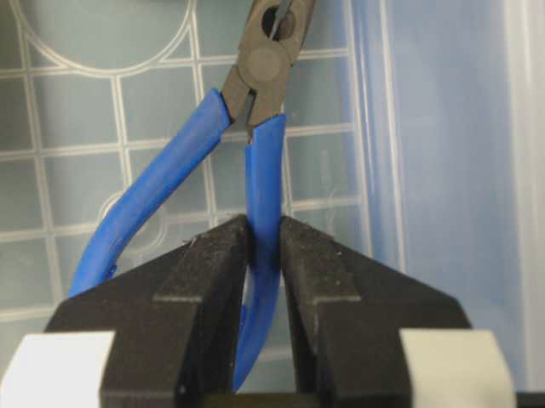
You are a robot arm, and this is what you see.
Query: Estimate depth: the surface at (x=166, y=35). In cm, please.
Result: It's about 17.7 centimetres away.
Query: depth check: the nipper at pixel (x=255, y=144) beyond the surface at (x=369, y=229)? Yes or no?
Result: no
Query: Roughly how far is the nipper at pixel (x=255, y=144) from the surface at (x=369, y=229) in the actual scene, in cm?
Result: Roughly 6.6 centimetres.
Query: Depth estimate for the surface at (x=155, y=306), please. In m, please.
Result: Approximately 0.087 metres.
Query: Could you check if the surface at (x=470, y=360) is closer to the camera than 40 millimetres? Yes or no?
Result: no
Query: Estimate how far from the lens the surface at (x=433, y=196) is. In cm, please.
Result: Approximately 19.2 centimetres.
